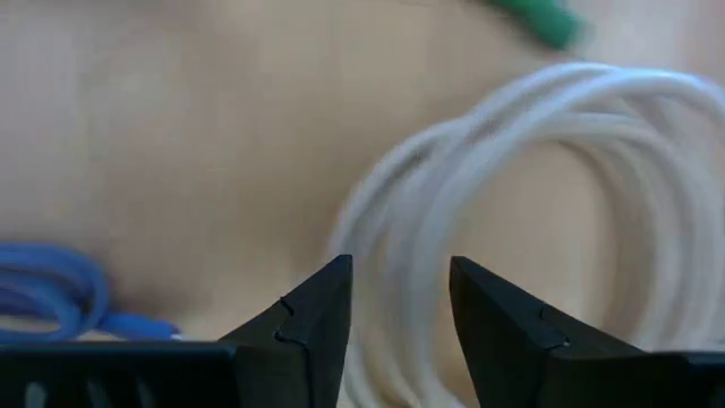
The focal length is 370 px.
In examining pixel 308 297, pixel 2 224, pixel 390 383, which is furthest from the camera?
pixel 390 383

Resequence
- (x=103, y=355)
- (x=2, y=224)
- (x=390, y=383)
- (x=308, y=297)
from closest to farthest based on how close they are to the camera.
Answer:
(x=103, y=355)
(x=308, y=297)
(x=2, y=224)
(x=390, y=383)

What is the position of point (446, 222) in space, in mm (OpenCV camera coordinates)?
(25, 5, 113)

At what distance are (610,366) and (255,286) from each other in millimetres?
97

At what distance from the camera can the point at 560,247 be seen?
0.442 feet

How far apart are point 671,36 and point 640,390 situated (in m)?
0.142

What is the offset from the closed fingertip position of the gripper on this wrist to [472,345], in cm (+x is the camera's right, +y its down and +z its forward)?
(1.5, 1.4, -2.3)

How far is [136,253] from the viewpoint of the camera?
0.350 feet

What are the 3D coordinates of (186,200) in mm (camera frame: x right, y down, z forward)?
(-52, -2, 106)

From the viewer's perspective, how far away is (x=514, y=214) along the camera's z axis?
128 millimetres

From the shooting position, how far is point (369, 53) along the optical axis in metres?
0.108

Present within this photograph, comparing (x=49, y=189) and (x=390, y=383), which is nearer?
(x=49, y=189)

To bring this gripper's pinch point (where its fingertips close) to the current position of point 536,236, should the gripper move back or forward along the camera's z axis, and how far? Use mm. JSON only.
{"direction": "forward", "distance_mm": 22}

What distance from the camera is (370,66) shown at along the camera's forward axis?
10.9 cm

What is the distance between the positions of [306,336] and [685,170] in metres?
0.139

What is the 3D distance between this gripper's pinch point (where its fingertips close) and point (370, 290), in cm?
1.5

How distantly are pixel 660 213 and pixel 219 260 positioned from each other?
151 mm

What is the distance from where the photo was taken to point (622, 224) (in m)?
0.134

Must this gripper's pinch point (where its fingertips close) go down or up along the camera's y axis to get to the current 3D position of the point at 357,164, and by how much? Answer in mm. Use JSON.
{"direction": "up", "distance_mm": 32}

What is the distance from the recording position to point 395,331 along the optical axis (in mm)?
122

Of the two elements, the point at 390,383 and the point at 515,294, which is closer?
the point at 515,294

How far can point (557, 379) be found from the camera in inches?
2.17

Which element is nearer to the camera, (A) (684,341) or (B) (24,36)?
(B) (24,36)

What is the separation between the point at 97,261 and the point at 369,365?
9.1 centimetres

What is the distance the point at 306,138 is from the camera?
0.110m

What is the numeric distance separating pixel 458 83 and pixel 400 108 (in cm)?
2.1

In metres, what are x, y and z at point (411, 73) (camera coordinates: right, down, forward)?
(0.014, -0.041, 0.112)
